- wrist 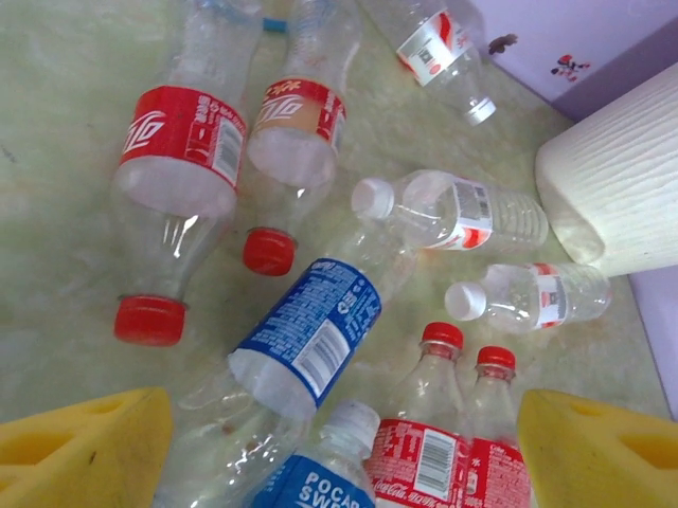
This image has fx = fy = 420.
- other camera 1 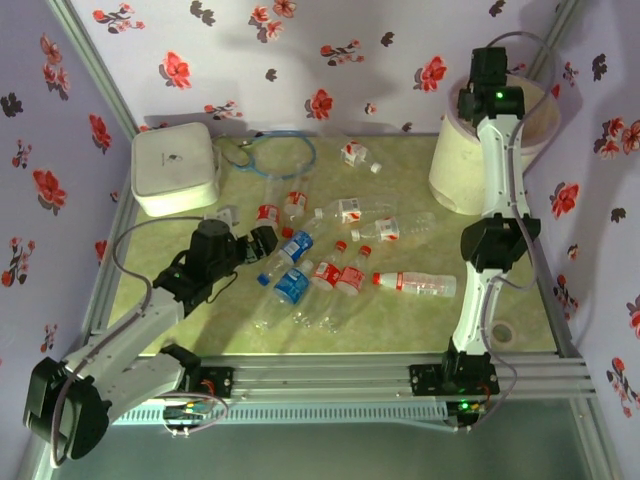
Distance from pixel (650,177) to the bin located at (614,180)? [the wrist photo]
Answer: Approximately 0.036 m
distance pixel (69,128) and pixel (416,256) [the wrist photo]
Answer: Approximately 0.273 m
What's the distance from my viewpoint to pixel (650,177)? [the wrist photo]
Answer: Approximately 0.456 m
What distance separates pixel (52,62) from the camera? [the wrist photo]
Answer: Approximately 0.237 m
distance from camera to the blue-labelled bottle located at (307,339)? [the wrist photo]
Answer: Approximately 0.210 m
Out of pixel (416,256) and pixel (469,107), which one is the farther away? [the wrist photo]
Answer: Pixel (469,107)
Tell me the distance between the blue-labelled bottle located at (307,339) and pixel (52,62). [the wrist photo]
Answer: Approximately 0.215 m
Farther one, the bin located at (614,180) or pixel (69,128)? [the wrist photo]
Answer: The bin located at (614,180)
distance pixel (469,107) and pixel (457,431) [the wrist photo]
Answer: Approximately 0.352 m
